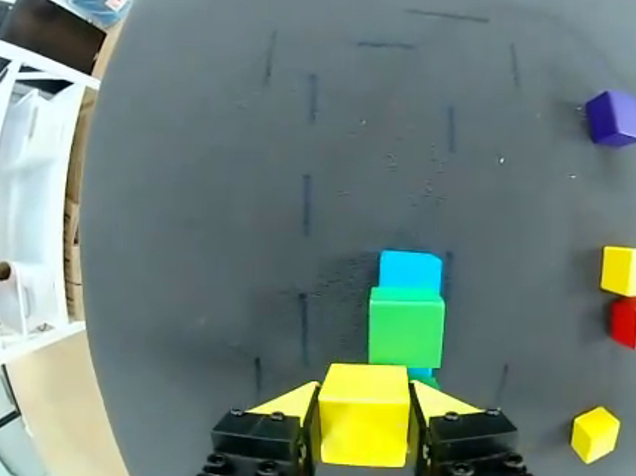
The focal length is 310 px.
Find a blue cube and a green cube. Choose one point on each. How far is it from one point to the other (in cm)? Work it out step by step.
Blue cube: at (410, 271), depth ~ 14.9 cm
Green cube: at (407, 327), depth ~ 12.3 cm
Difference in the image plane ~ 2.3 cm
Depth difference = 14.9 - 12.3 = 2.6 cm
Distance = sqrt(difference in the image plane**2 + depth difference**2) = sqrt(2.3**2 + 2.6**2) = 3.5 cm
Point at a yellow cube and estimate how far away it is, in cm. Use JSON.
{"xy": [364, 413], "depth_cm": 9.3}
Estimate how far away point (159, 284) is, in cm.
18.9
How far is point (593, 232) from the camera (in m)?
0.170
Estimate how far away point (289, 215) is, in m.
0.179
